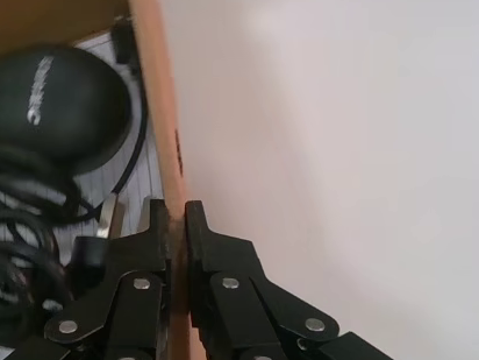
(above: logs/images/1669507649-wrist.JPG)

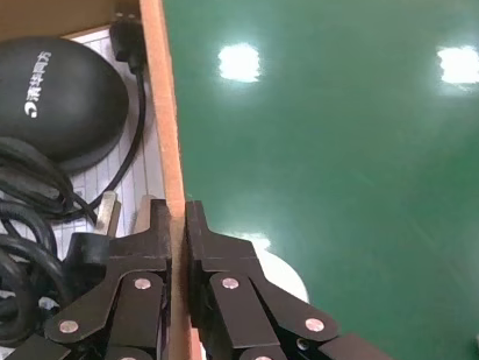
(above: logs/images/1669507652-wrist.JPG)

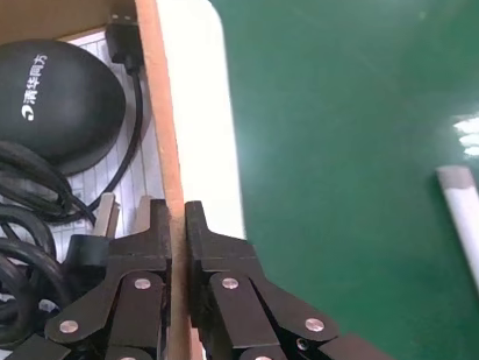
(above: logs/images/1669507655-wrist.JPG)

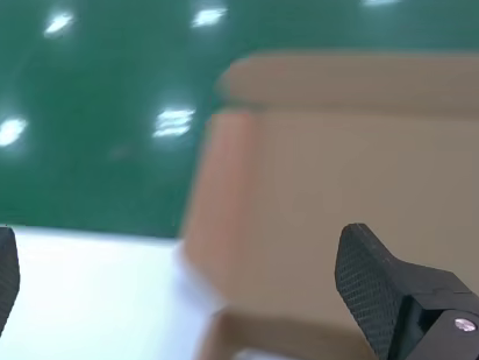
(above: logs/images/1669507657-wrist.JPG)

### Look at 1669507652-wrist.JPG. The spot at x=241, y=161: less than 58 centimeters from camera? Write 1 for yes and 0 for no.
0

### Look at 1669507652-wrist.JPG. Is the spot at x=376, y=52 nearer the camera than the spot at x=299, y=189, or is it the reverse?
The spot at x=299, y=189 is nearer.

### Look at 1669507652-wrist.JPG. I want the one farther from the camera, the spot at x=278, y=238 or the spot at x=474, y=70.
The spot at x=474, y=70 lies farther out.

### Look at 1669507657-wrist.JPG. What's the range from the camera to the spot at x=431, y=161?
It's roughly 38.2 centimeters from the lens.

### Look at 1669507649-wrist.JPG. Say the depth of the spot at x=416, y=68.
The camera is 25.9 centimeters from the spot at x=416, y=68.

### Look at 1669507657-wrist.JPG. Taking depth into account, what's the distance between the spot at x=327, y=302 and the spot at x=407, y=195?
roughly 9.4 centimeters

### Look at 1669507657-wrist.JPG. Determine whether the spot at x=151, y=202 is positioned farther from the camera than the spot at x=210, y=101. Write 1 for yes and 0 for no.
0

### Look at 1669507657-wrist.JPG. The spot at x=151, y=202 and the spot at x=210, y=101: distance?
That's roughly 14.4 centimeters.

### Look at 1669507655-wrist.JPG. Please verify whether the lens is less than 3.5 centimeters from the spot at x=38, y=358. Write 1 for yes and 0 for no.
0

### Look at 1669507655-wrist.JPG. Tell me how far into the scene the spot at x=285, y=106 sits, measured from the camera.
Depth: 106.8 centimeters.

